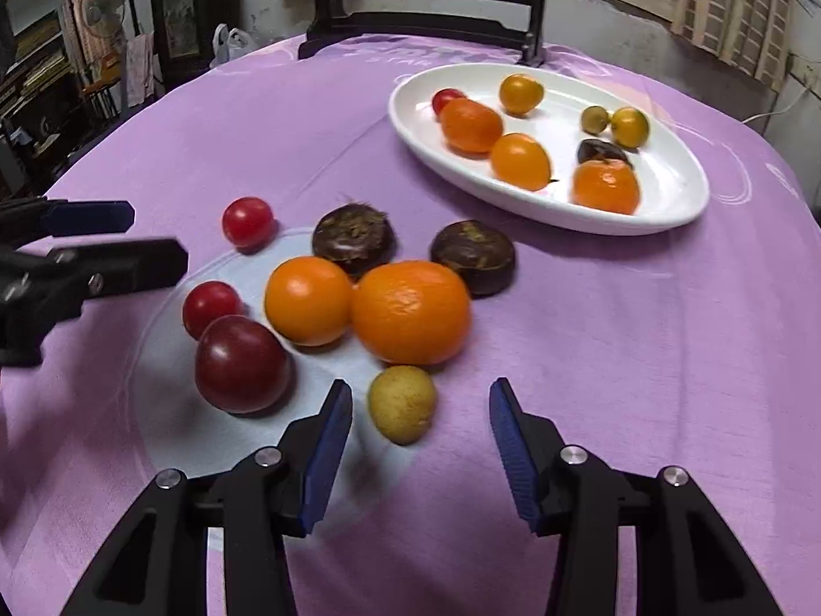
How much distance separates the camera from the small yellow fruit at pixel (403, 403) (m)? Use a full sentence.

The z-distance from the camera to the small yellow fruit at pixel (403, 403) is 0.116 m.

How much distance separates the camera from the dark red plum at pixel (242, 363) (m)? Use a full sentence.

The z-distance from the camera to the dark red plum at pixel (242, 363) is 0.109 m.

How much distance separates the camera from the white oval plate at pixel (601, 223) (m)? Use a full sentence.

The z-distance from the camera to the white oval plate at pixel (601, 223) is 0.159 m.

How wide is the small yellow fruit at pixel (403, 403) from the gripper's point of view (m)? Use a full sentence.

Measured across, the small yellow fruit at pixel (403, 403) comes to 0.025 m.

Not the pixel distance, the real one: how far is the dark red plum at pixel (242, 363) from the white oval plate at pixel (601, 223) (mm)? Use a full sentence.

The actual distance between the dark red plum at pixel (242, 363) and the white oval plate at pixel (601, 223) is close to 168 mm.

